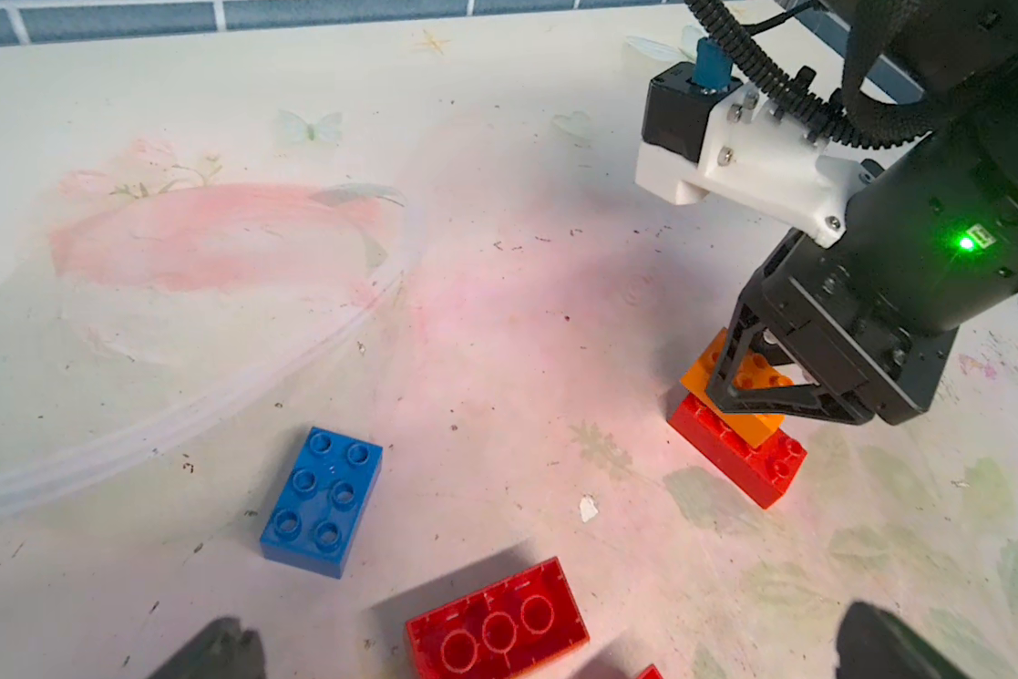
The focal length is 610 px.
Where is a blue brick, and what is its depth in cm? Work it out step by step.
Position in the image: (309, 534)
Opposite edges: (282, 487), (362, 516)
Size in pixels = sqrt((362 - 282)^2 + (516 - 487)^2) = 85 px
Real size ≈ 3.3 cm
Distance = focal length * real size / size in pixels = 610 * 3.3 / 85 = 23.7 cm
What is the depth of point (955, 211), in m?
0.18
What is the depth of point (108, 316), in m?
0.29
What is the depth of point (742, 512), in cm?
30.8
